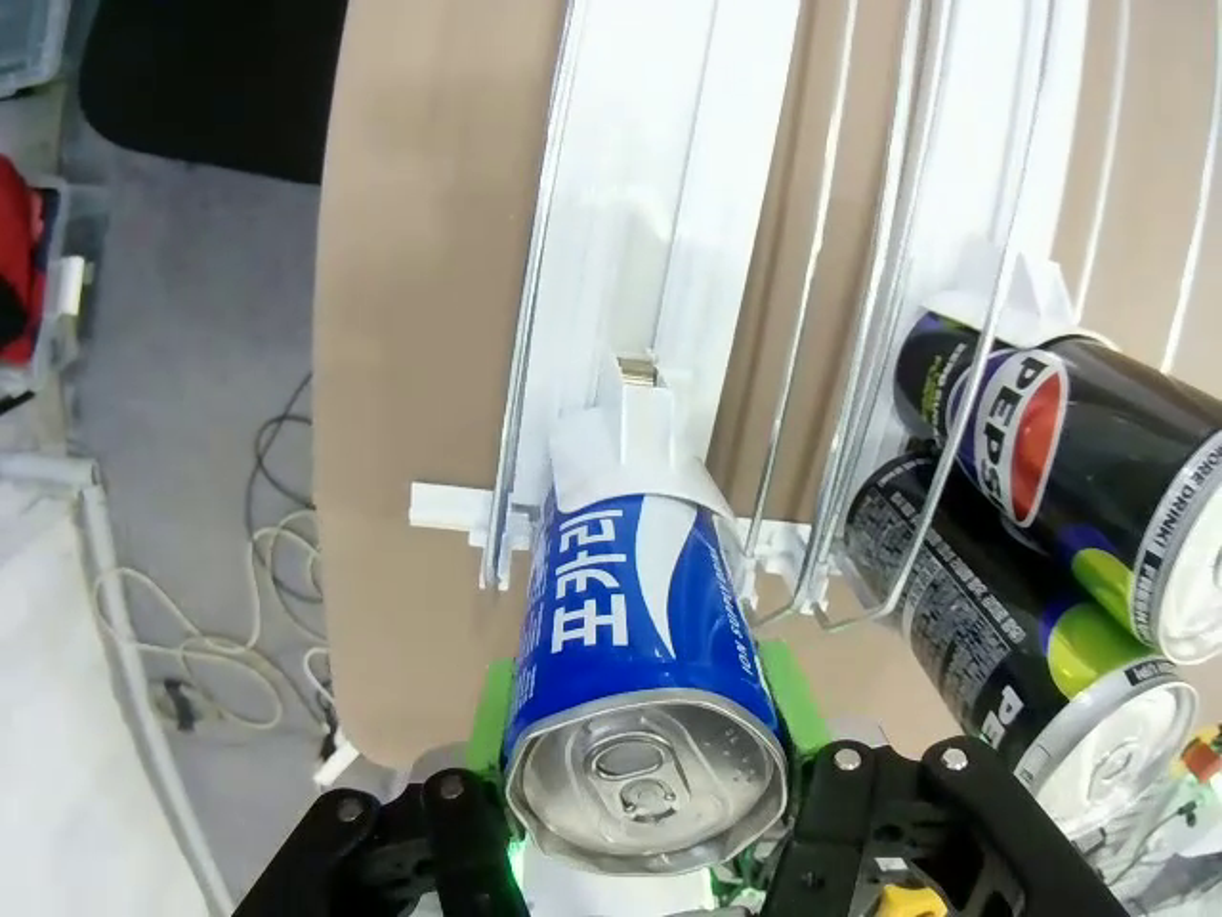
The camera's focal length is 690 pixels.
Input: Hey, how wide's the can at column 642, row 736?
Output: ~0.045 meters.
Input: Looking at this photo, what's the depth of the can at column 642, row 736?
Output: ~0.117 meters.
